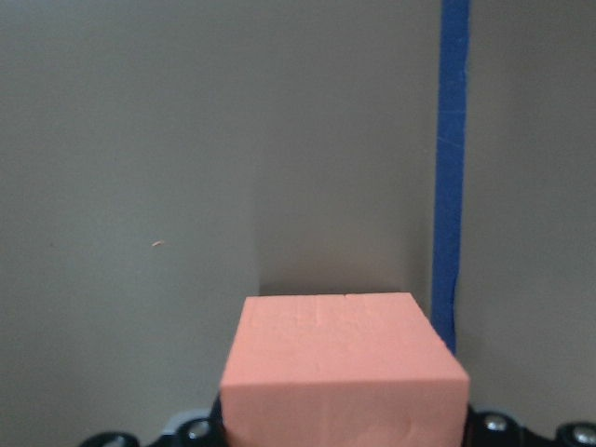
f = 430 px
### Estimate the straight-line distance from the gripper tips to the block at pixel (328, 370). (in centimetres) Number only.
5.5

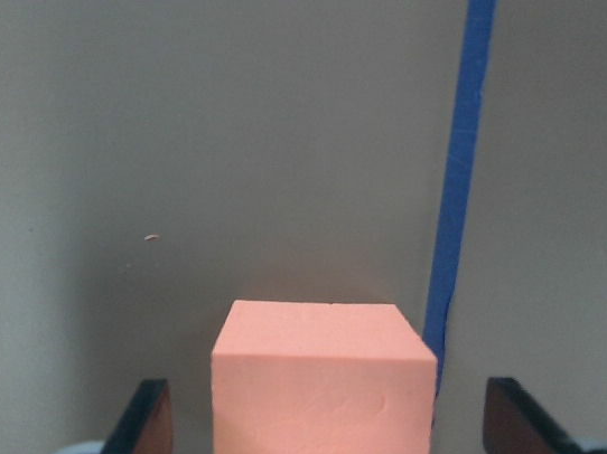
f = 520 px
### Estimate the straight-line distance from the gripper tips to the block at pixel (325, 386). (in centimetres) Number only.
1.6

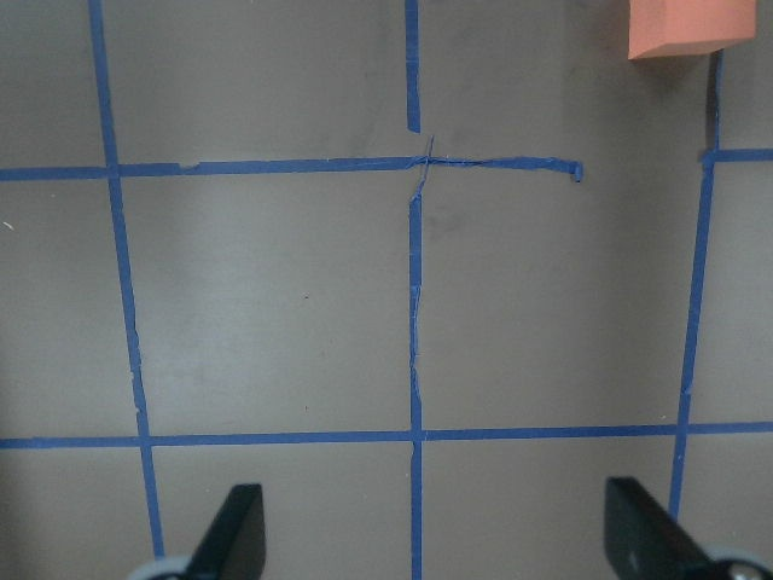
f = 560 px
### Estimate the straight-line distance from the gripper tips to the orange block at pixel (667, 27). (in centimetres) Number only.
36.4

